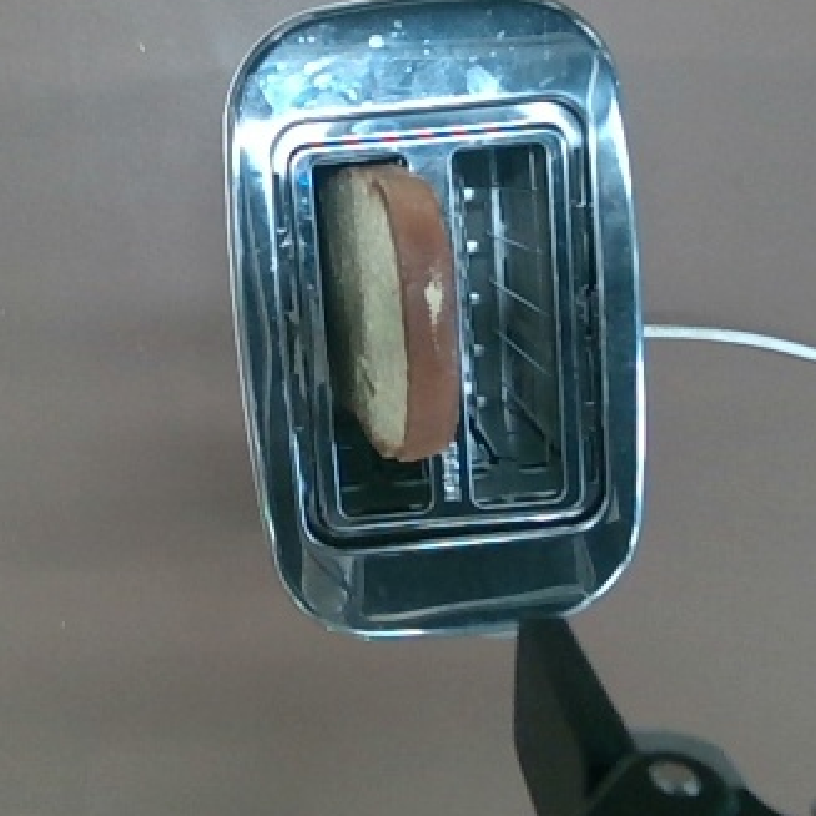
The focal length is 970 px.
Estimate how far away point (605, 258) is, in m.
0.363
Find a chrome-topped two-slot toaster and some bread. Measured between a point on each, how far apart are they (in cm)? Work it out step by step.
Chrome-topped two-slot toaster: at (475, 88), depth ≈ 35.5 cm
Bread: at (385, 238), depth ≈ 32.8 cm
Offset in the image plane ≈ 6.6 cm
Depth offset = 35.5 − 32.8 = 2.7 cm
Straight-line distance = √(offset in the image plane² + depth offset²) = √(6.6² + 2.7²) = 7.1 cm
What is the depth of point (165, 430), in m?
0.560
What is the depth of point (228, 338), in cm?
55.4
